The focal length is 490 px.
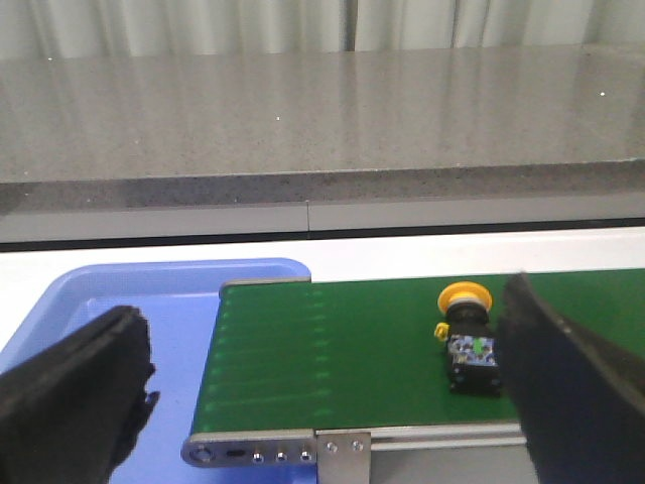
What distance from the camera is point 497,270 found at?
21.79 inches

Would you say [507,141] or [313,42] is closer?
[507,141]

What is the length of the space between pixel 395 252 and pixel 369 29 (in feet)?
2.372

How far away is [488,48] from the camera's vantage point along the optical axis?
110.5cm

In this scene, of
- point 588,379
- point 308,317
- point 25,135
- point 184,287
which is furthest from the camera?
point 25,135

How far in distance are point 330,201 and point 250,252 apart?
11.5 cm

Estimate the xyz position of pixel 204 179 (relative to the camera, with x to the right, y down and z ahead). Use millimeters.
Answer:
(-138, -46, 571)

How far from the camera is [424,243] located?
606 millimetres

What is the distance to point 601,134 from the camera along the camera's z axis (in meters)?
0.634

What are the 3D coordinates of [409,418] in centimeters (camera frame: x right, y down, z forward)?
(5.4, 12.4, 30.9)

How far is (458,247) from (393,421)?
1.059 ft

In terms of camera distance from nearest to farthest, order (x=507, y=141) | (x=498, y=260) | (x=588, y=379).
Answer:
(x=588, y=379) < (x=498, y=260) < (x=507, y=141)

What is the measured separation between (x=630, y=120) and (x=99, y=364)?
757 millimetres

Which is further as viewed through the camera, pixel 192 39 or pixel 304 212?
pixel 192 39

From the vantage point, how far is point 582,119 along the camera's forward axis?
2.243 feet

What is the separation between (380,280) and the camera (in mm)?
431

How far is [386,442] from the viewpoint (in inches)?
12.09

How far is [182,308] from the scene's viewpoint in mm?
506

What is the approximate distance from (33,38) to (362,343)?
1.094 m

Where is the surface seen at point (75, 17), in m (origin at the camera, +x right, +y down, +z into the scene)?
(-0.530, -0.431, 1.063)

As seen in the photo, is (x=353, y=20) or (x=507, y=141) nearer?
(x=507, y=141)

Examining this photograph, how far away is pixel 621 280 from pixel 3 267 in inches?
25.21

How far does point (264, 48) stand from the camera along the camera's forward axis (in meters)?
1.147
